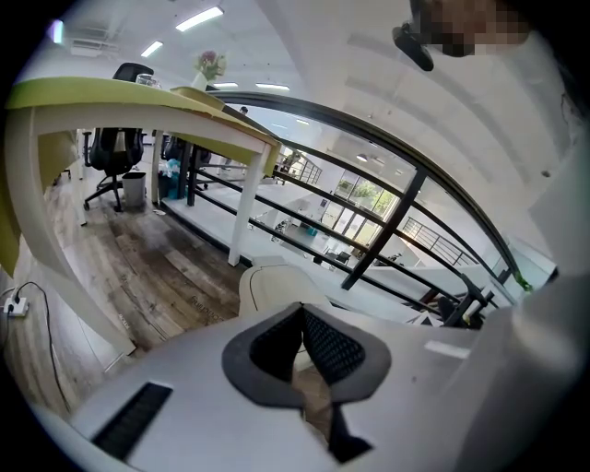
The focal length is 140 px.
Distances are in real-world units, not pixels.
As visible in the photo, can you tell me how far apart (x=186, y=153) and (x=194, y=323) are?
4.083 ft

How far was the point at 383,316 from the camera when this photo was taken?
768 mm

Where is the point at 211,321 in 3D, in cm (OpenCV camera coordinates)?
(-38.3, 38.6, 50.8)

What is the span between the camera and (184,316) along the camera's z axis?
1.530ft

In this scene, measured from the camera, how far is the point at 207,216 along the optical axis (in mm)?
1021

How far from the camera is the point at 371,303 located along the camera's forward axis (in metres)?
0.85

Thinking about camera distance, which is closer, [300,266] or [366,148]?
[300,266]

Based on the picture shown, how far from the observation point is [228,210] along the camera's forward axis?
92.5 centimetres

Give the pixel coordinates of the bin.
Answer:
[271, 281]

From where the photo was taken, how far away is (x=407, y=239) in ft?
2.17

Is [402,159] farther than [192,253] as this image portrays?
No

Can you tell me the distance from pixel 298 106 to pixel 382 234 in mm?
804

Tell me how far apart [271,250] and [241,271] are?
268 mm

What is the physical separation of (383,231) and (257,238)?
33.77 inches

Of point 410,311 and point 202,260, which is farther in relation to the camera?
point 410,311

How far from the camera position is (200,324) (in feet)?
1.56

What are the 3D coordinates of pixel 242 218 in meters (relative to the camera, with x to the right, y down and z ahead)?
(-0.277, -0.084, 0.681)

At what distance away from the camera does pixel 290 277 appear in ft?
1.30
